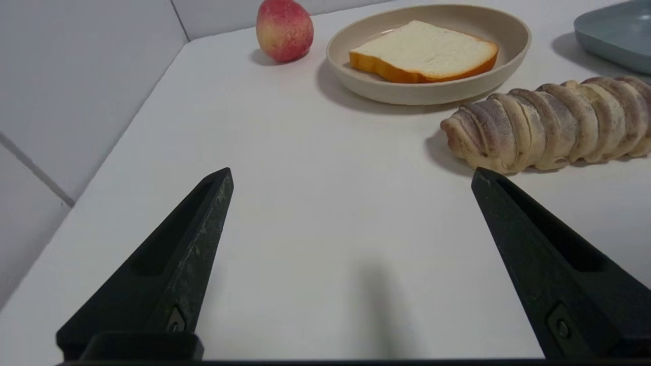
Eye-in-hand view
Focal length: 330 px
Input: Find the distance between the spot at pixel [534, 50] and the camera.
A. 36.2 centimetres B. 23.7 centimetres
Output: A
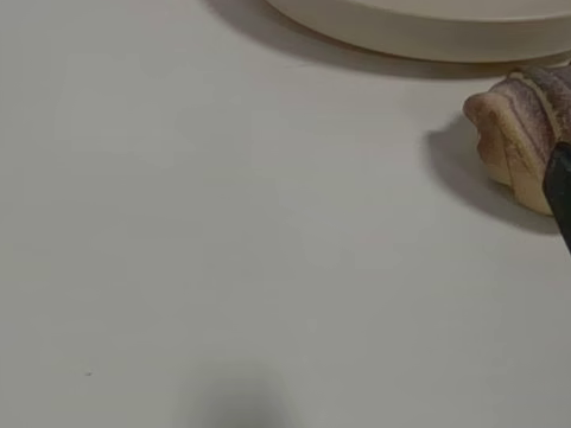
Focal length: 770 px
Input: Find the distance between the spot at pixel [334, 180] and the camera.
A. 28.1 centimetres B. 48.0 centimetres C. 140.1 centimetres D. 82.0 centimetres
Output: A
